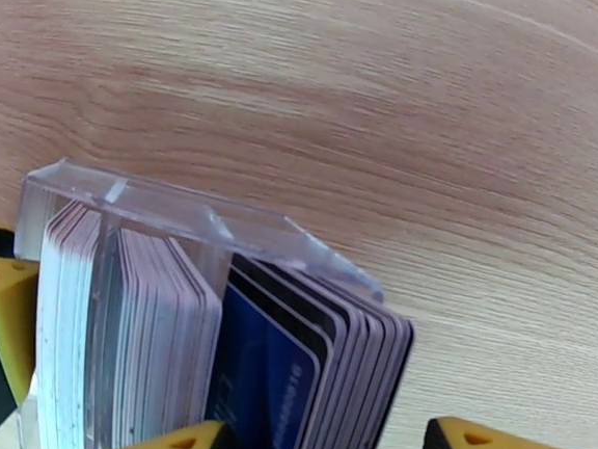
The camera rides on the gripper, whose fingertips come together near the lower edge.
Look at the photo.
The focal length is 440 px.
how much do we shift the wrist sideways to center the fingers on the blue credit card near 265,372 14 millimeters left
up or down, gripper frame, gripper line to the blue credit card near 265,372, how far 19 millimeters up
